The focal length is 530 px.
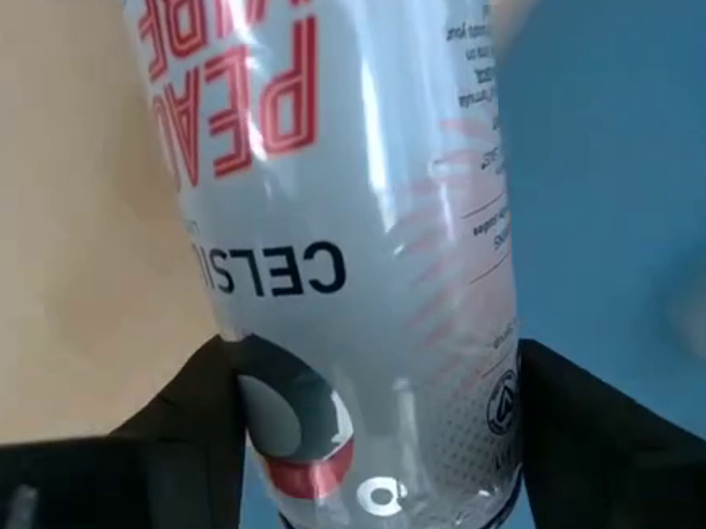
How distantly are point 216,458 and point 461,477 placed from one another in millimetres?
38

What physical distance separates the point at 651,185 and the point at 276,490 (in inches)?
7.53

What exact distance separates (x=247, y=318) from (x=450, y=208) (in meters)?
0.034

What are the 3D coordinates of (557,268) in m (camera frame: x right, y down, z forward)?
(0.081, 0.002, 0.211)

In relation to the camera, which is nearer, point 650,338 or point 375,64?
point 375,64

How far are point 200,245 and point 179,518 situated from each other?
0.127 feet

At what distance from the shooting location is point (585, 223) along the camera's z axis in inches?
8.22

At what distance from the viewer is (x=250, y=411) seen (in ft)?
0.277

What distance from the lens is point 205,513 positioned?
6.9 cm

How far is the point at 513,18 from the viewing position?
17.7cm

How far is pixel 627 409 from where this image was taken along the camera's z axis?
7.5 centimetres

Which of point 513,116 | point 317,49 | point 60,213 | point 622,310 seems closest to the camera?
point 317,49

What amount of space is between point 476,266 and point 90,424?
4.57 inches

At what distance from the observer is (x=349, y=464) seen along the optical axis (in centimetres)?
8.1

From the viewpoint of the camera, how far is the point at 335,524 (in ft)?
0.278

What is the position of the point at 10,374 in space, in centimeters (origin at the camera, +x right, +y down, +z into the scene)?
(-8.7, 2.8, 12.9)

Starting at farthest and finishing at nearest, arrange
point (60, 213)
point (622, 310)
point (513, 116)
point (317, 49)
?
point (622, 310) → point (513, 116) → point (60, 213) → point (317, 49)

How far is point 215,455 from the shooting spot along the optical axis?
2.79 inches

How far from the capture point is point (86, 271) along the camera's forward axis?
4.90 inches

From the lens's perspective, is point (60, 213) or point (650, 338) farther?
point (650, 338)

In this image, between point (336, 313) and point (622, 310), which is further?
point (622, 310)

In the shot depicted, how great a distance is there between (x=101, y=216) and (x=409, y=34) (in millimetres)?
87

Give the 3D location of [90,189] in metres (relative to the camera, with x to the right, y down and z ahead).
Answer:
(-0.060, -0.017, 0.118)
